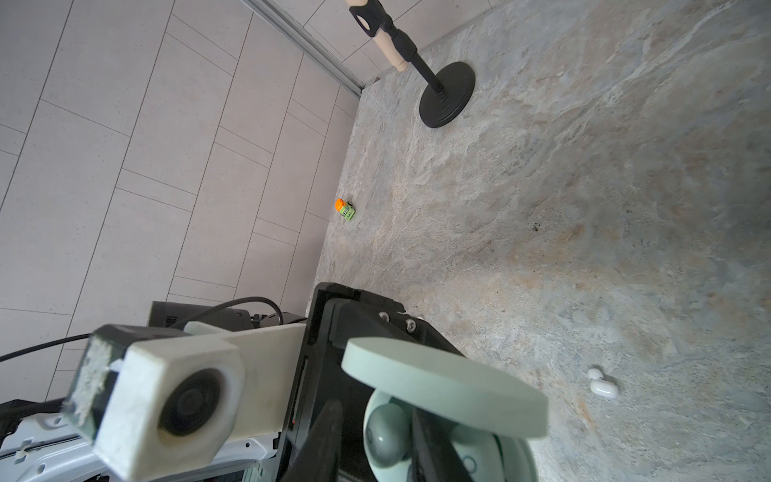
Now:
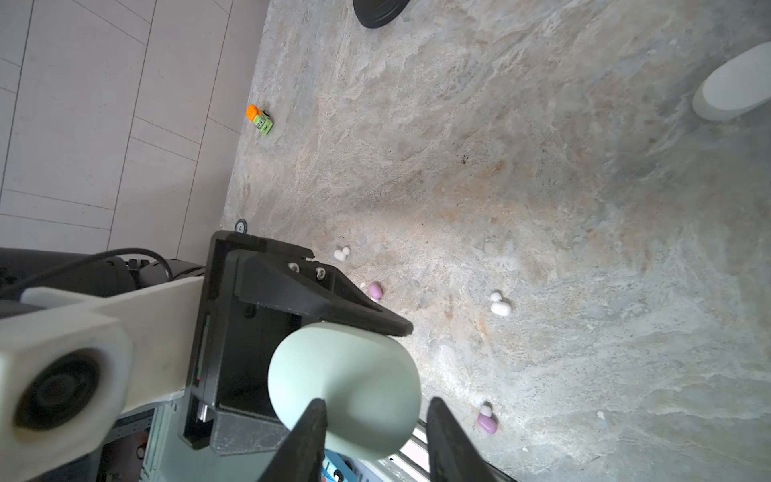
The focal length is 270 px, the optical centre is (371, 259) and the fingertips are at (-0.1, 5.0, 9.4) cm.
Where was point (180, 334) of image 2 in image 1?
[283, 375]
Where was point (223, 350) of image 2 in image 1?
[316, 394]
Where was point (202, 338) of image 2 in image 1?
[300, 382]
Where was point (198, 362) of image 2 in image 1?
[294, 406]
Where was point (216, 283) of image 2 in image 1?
[315, 330]
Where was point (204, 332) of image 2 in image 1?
[301, 375]
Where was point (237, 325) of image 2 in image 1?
[330, 371]
